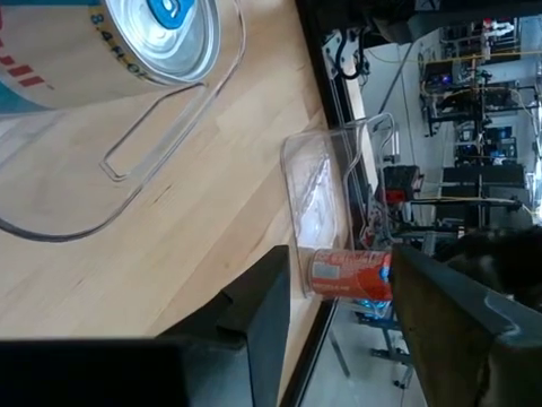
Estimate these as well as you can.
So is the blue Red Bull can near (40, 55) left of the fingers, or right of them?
left
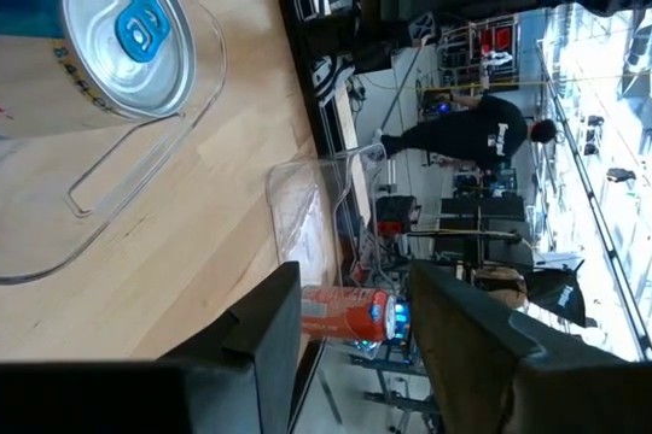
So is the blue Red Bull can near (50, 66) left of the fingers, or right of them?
left
